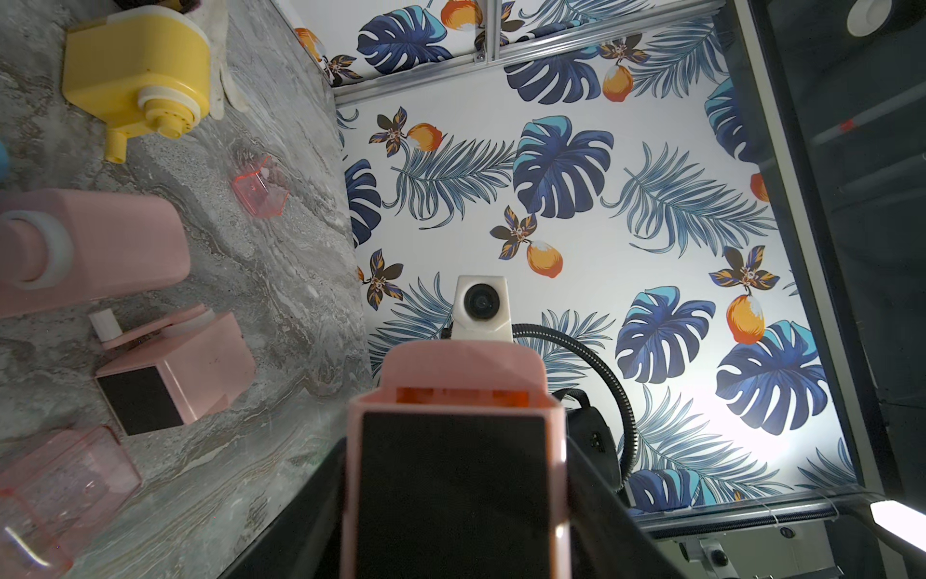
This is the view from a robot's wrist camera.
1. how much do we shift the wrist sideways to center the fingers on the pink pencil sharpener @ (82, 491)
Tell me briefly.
My estimate is 20.7 centimetres to the left.
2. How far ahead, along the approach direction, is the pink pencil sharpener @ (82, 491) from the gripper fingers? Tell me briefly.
4.7 centimetres ahead.
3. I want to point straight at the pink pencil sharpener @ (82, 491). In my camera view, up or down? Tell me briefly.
Go down.
